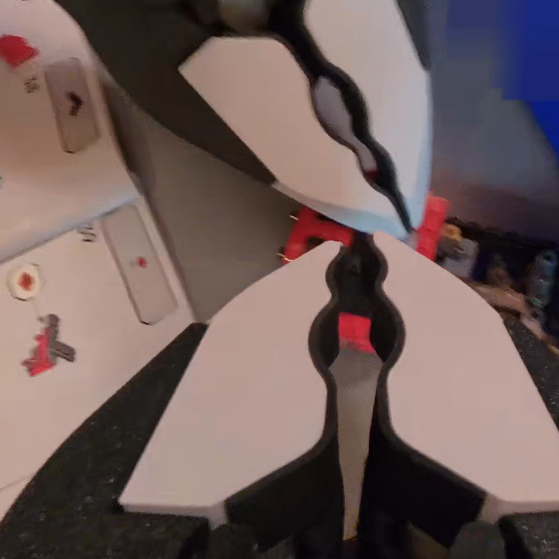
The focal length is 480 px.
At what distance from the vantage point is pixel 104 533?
0.214 feet

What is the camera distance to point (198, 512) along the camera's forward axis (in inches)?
2.58

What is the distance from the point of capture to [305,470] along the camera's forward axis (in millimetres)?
69

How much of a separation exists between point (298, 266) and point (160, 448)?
5.2 cm

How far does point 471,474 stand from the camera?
6.3cm

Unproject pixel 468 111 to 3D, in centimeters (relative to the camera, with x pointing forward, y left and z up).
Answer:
(20.2, -8.6, 7.5)

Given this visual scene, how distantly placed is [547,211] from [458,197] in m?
0.038

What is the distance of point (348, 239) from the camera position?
182 millimetres

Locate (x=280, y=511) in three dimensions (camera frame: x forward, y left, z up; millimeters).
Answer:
(70, -1, -33)

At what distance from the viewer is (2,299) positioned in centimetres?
23.5

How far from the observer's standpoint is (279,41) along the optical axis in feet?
0.434

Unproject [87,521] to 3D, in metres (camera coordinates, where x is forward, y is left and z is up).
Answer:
(0.067, 0.024, -0.031)

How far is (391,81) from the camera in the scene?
142 millimetres

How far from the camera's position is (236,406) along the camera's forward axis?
0.261 ft
